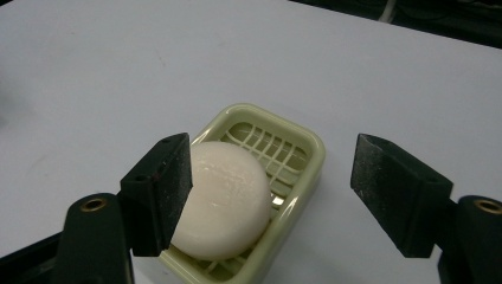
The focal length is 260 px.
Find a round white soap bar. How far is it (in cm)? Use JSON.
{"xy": [225, 215], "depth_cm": 13.0}
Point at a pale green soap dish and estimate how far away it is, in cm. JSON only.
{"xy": [287, 147], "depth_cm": 19.5}
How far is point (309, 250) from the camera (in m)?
0.167
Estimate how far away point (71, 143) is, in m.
0.231
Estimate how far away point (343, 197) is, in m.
0.186
